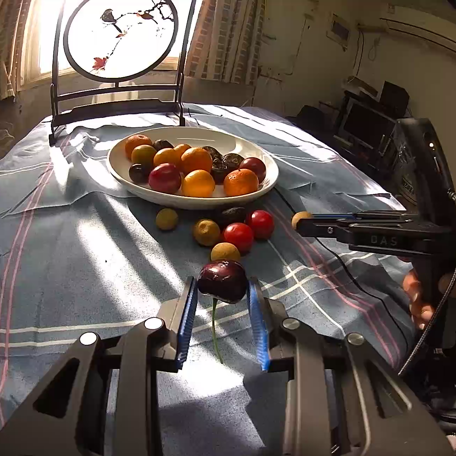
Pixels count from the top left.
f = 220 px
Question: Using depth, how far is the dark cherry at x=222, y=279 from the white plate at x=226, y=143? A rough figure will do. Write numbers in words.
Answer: thirty-four centimetres

